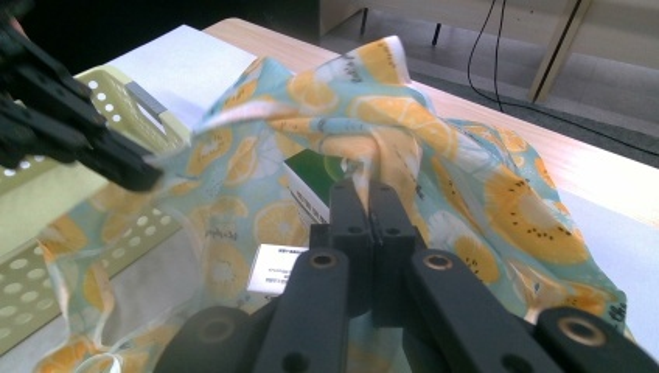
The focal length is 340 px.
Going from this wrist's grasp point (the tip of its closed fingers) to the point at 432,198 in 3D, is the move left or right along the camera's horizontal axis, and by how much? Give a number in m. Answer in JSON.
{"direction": "right", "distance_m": 0.042}

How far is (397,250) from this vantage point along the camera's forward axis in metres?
0.080

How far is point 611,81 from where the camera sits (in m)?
1.418

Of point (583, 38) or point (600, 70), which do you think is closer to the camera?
point (583, 38)

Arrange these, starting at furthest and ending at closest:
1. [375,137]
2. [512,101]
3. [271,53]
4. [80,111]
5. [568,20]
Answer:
[512,101]
[568,20]
[271,53]
[80,111]
[375,137]

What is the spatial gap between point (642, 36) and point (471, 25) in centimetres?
53.6

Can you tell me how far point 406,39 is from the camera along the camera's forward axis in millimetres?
1830

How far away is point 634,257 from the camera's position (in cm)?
25.6

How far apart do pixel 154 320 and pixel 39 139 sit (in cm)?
15.1

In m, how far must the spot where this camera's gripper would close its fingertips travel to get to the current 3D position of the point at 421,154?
0.062

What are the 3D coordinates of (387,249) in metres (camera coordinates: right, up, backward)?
(0.014, -0.015, -0.080)

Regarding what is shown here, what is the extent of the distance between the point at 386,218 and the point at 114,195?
0.201 metres

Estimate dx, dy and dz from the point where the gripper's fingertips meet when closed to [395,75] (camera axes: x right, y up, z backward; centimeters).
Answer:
(2.6, 6.6, -6.3)

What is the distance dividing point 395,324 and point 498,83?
1.662 meters

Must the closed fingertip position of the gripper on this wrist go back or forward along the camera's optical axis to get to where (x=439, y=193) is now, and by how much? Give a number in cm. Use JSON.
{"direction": "forward", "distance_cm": 5.1}

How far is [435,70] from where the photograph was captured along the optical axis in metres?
1.606

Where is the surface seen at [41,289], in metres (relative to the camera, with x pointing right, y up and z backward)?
(-0.211, -0.075, -0.246)

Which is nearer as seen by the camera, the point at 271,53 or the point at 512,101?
the point at 271,53

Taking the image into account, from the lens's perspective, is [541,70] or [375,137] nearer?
[375,137]

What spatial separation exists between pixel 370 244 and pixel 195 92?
463mm

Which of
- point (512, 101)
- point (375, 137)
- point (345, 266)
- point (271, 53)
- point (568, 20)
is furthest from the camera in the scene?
point (512, 101)

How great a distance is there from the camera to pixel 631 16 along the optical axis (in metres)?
1.053

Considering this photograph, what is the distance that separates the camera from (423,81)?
1.563 m

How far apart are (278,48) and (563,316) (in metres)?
0.584

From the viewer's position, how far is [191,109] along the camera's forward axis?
1.471 ft

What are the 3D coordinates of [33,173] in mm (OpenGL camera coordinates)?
(-330, 16, -375)

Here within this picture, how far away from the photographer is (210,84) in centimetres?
48.3
